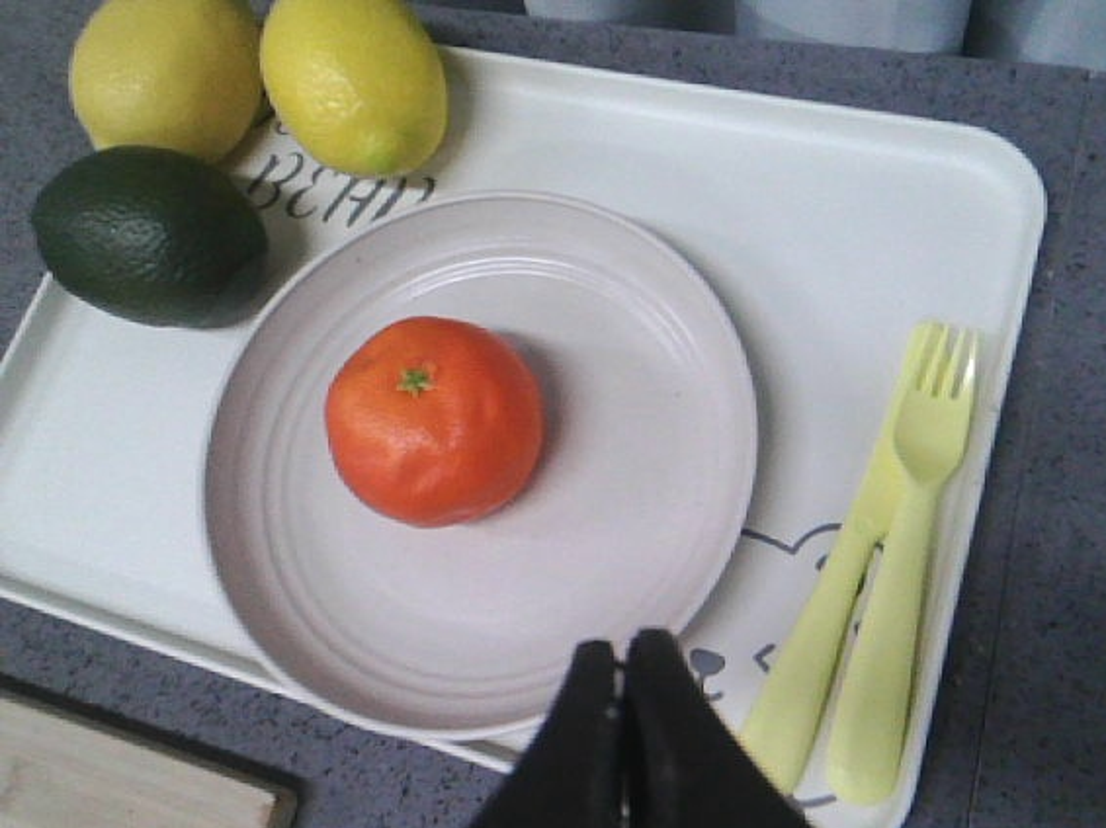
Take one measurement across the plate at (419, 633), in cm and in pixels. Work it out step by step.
Physical size ≈ 19.9 cm
Opposite edges: (237, 611), (720, 304)
Apparent size = √((720 − 237)² + (611 − 304)²) = 572 px
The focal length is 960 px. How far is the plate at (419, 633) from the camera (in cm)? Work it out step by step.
Distance = focal length × physical size / apparent size = 960 × 19.9 / 572 = 33.4 cm
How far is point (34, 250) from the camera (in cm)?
42.5
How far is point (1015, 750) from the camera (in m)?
0.301
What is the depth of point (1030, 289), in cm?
34.9
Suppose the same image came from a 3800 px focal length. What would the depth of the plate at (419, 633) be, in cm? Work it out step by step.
Distance = focal length × physical size / apparent size = 3800 × 19.9 / 572 = 132.2 cm
